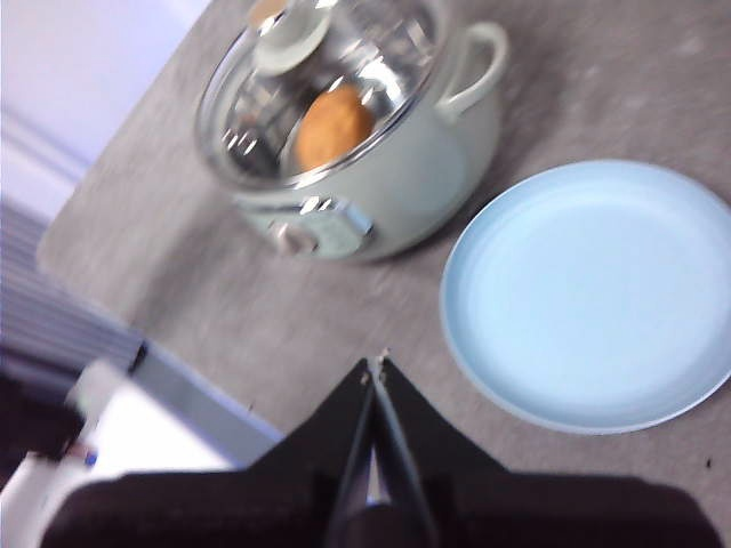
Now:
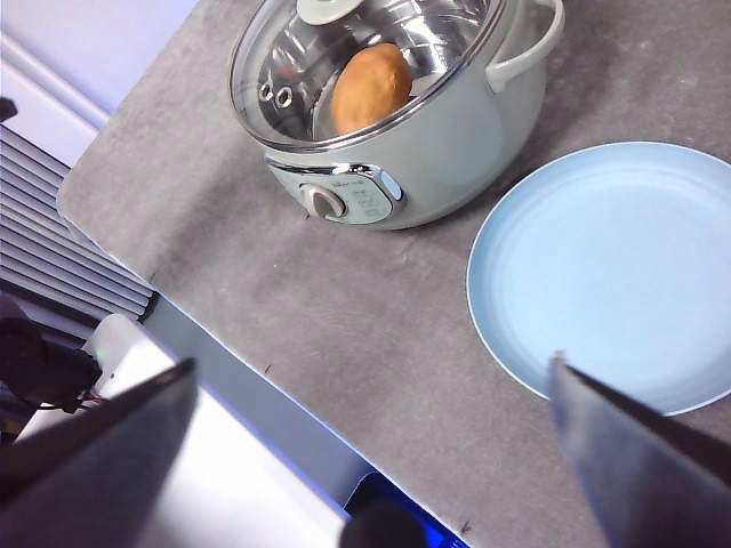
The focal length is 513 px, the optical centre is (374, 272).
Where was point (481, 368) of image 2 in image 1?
[461, 391]
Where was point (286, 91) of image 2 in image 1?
[249, 137]
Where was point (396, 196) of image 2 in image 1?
[366, 228]
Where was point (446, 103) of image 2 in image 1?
[405, 137]
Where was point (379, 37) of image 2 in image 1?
[342, 79]
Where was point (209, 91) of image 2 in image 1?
[183, 141]
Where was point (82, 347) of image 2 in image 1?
[65, 399]
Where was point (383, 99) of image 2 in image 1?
[345, 138]
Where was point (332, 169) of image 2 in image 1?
[301, 207]
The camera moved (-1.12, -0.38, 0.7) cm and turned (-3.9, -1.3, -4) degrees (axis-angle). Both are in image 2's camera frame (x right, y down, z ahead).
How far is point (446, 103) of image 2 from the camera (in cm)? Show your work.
In image 1: (405, 137)
Lens distortion: small
Corrected for the turn = (405, 137) rotated by (3.9, 1.3, 4) degrees = (428, 102)
Shift in x = 428 - 446 = -18 px
Pixels from centre = 428 - 374 = 54 px
Depth = (focal length · move right - pixels from centre · move ahead) / shift = (513 · (-1.12) - 54 · 0.7) / (-18) = (-574.56 - 37.8) / (-18) = -612.36 / (-18) = 34.0 cm
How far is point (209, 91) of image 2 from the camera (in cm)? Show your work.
In image 1: (183, 141)
Lens distortion: small
Corrected for the turn = (183, 141) rotated by (3.9, 1.3, 4) degrees = (203, 91)
Shift in x = 203 - 209 = -6 px, too small to triangulate
Estimated depth ≈ 71.6 cm
